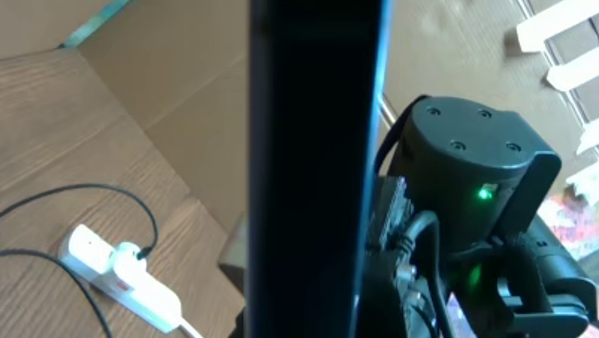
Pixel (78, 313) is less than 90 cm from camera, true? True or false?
true

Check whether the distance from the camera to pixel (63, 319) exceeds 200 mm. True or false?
true

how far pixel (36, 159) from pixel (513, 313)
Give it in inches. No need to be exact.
They're about 25 in apart.

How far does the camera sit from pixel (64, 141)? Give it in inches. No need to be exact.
Somewhere near 29 in.

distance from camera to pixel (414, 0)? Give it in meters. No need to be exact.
Somewhere near 0.93 m.

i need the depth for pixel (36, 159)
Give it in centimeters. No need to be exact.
Roughly 66 cm.

